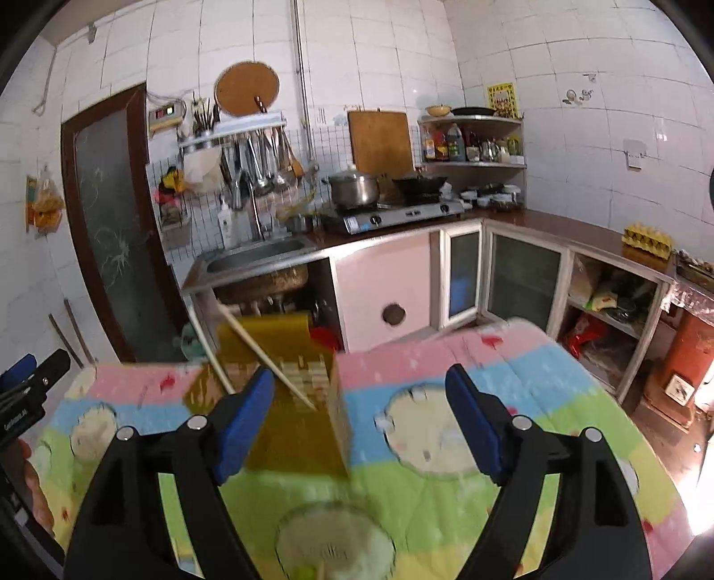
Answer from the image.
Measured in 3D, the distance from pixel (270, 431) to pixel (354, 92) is 72.3 inches.
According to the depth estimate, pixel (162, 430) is 12.1 inches from the camera.
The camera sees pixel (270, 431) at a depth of 8.8 inches.
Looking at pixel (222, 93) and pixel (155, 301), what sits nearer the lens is pixel (222, 93).
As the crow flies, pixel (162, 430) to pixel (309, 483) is 10.0 inches.
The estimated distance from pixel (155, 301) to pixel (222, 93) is 50.4 inches.
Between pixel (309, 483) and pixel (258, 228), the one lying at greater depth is pixel (258, 228).
